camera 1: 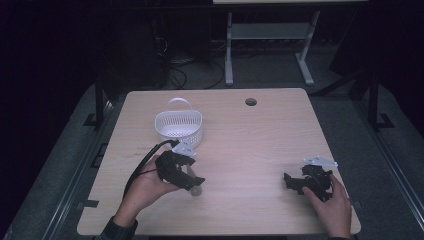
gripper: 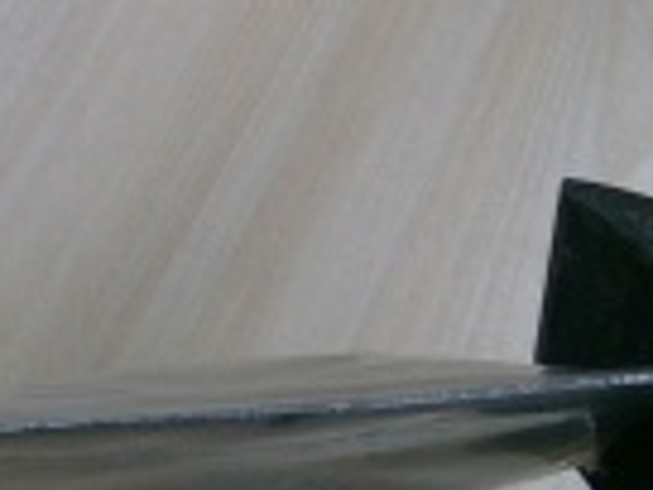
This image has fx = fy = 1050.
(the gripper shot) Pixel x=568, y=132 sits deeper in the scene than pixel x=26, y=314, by 3.8 centimetres.
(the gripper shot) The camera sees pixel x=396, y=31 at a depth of 24.8 centimetres.
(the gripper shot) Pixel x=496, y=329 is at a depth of 23.2 centimetres.
